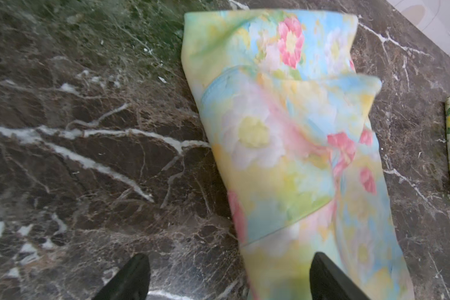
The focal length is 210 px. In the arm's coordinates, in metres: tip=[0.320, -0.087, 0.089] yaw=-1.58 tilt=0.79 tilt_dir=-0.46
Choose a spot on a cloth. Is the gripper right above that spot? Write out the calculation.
Cloth: pixel (284, 98)
Going straight down, the gripper lands at: (184, 239)
Error right in the image ≈ 0.087 m
Error up in the image ≈ 0.121 m
Image right, in the arm's axes = (cos(yaw), sin(yaw)) = (cos(-1.58), sin(-1.58)) = (-0.009, -1.000)
Image up, in the arm's axes = (-sin(yaw), cos(yaw)) = (1.000, -0.009)
Move = error right × image right + error up × image up = 0.087 × (-0.009, -1.000) + 0.121 × (1.000, -0.009) = (0.120, -0.088) m
Goal = tip + move = (0.320, -0.087) + (0.120, -0.088) = (0.440, -0.175) m
Length of the move = √(0.120² + (-0.088)²) = 0.149 m
Lined up (within 0.02 m)? 0.149 ≥ 0.02, so no
